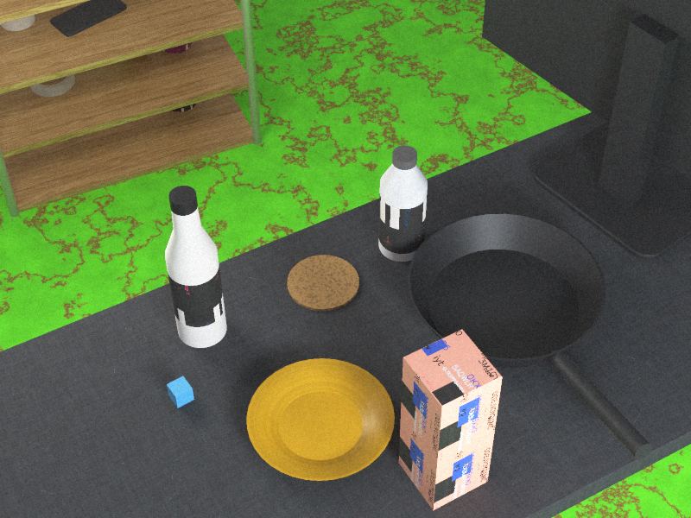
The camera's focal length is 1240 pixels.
<question>I need the width of the coaster @ (323, 282).</question>
<answer>0.1 m</answer>
<question>What's the z-distance of the cube @ (180, 392) from the camera?
a. 1.4 m
b. 1.0 m</question>
<answer>a</answer>
<question>What's the depth to the coaster @ (323, 282)?
a. 0.7 m
b. 0.2 m
c. 1.6 m
d. 0.3 m</question>
<answer>c</answer>
